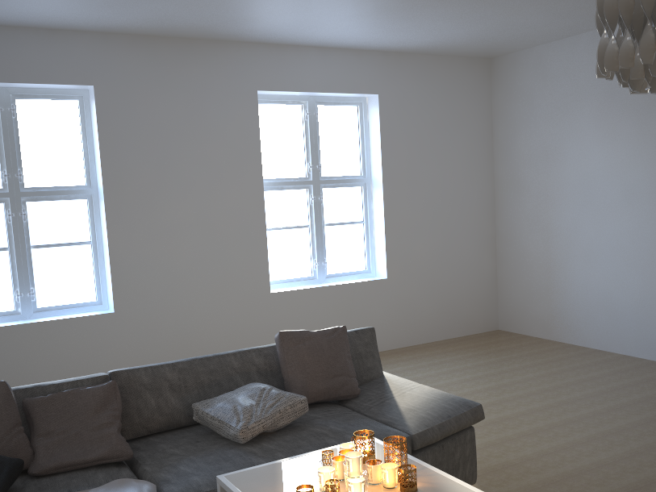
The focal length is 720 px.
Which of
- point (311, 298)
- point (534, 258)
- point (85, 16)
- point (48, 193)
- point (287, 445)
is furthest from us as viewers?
point (534, 258)

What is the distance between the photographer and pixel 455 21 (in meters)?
5.57

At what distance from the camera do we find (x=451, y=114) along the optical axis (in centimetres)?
705

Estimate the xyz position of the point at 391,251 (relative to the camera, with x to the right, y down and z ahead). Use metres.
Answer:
(0.61, 0.05, 6.77)

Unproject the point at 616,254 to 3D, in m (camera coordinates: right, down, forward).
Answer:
(2.48, 0.07, 6.05)

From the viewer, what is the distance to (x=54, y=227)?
559 centimetres

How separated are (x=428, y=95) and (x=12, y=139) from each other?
3.67m

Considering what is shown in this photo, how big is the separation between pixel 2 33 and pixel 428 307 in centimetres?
428

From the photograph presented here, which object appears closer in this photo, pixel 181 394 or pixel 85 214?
pixel 181 394

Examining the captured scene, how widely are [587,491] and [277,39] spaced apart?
13.8 ft

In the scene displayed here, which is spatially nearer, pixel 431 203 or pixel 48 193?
pixel 48 193

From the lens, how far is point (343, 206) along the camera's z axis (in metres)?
6.79

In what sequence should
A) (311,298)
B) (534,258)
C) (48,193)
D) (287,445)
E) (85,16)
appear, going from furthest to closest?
1. (534,258)
2. (311,298)
3. (48,193)
4. (85,16)
5. (287,445)

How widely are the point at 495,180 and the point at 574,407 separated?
317 centimetres

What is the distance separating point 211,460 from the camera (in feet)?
9.68

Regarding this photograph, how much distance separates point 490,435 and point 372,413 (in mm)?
1161

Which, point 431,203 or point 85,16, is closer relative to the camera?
point 85,16

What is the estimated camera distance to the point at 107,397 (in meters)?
3.21

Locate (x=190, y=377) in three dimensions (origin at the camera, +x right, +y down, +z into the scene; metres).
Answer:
(-0.67, 0.64, 3.50)

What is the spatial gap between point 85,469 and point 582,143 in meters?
5.01

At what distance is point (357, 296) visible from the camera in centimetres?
661

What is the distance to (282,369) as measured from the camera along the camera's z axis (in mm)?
3626

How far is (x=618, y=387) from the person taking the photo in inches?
201
